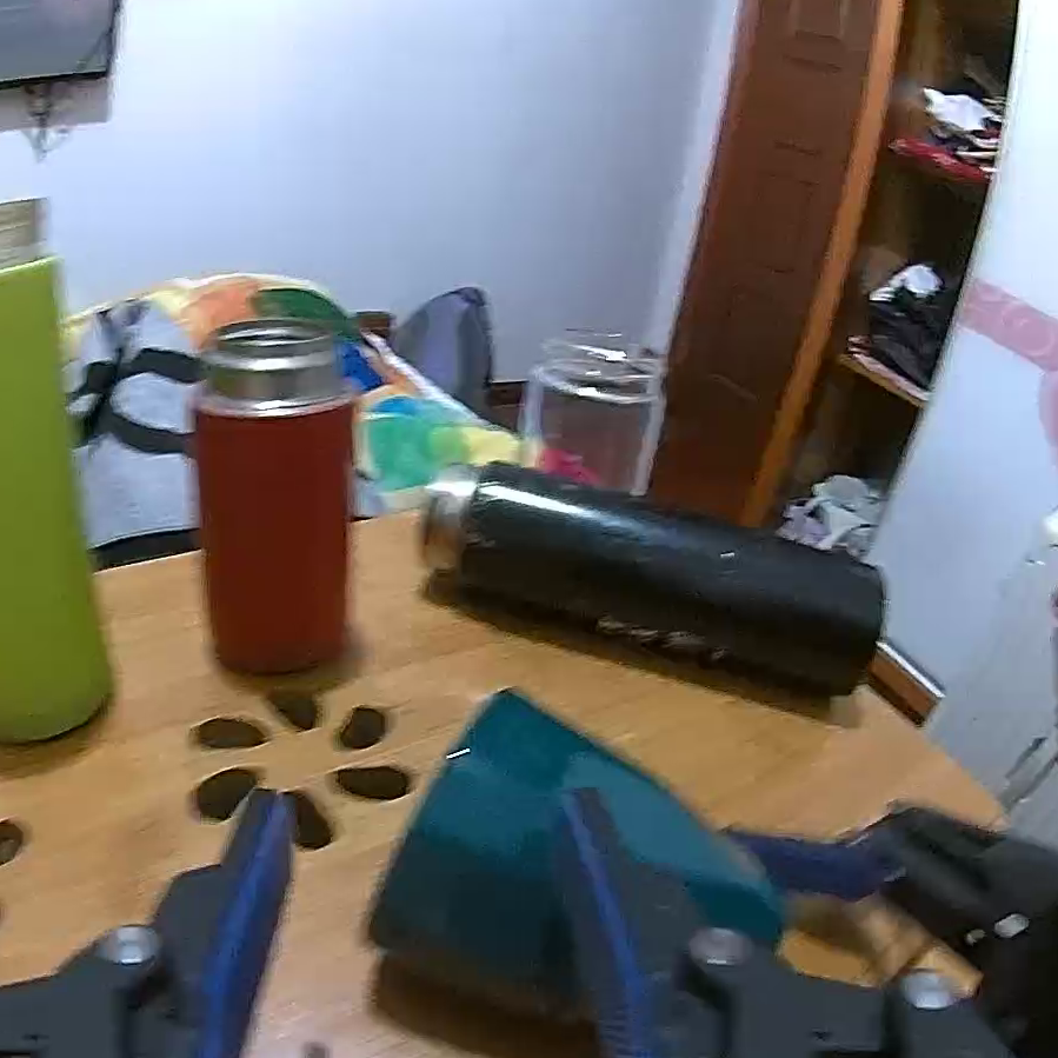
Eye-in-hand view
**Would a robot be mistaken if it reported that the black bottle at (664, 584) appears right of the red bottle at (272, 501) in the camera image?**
no

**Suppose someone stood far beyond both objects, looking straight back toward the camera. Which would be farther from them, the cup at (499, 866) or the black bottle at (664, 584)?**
the cup

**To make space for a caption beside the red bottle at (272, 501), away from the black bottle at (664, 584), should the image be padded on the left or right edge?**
left

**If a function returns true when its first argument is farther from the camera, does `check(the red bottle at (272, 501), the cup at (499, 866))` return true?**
yes

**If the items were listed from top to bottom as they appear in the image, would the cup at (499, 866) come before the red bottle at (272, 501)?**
no

